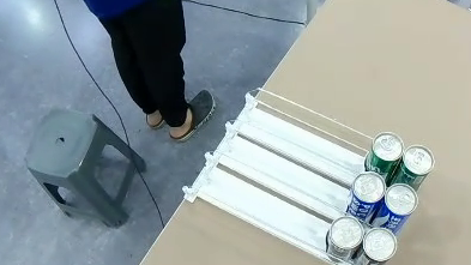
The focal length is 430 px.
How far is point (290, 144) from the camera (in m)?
0.833
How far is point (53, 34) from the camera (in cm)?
216.9
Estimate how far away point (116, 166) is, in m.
1.791
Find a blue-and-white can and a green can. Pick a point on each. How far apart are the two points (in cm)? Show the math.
Blue-and-white can: at (400, 200), depth: about 63.3 cm
Green can: at (385, 157), depth: about 66.5 cm
Gap in the image plane: about 6.8 cm
Depth gap = 66.5 - 63.3 = 3.2 cm
Total distance = sqrt(gap in the image plane^2 + depth gap^2) = sqrt(6.8^2 + 3.2^2) = 7.5 cm
